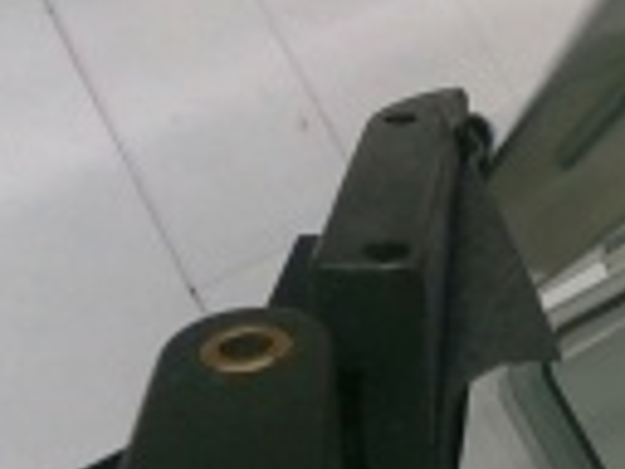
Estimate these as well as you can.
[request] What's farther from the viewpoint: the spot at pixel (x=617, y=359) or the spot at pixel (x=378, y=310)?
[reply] the spot at pixel (x=617, y=359)
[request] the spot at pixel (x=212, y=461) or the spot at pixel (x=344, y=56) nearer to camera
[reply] the spot at pixel (x=212, y=461)
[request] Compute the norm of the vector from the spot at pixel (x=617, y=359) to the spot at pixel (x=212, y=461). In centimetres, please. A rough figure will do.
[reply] 11 centimeters
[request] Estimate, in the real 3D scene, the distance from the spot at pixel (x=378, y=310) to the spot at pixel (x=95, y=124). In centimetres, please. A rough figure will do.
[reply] 11 centimeters
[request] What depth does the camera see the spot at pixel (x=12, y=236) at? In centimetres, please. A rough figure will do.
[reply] 17 centimeters
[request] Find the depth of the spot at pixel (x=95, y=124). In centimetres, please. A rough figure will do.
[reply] 17 centimeters
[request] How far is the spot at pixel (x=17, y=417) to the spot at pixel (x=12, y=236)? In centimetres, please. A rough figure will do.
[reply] 3 centimeters
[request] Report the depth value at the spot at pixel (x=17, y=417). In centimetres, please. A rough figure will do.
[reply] 16 centimeters
